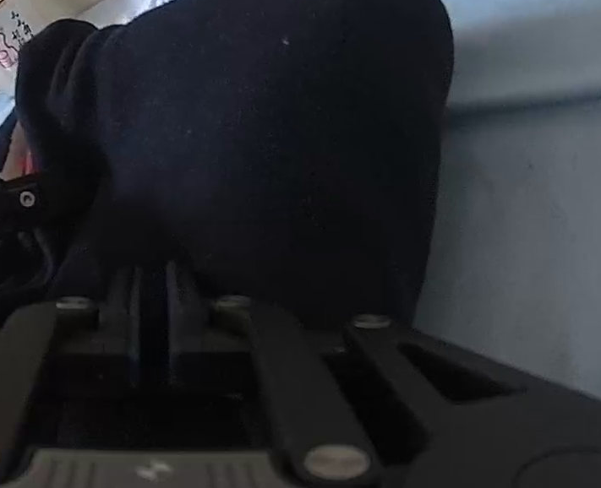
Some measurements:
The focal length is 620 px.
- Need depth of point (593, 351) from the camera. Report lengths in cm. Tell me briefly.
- The camera is separated from point (593, 351) by 13.7 cm.
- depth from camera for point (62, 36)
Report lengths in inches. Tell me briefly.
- The distance between the lens and point (62, 36) is 8.6 in.
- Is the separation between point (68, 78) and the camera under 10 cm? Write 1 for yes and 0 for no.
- 0
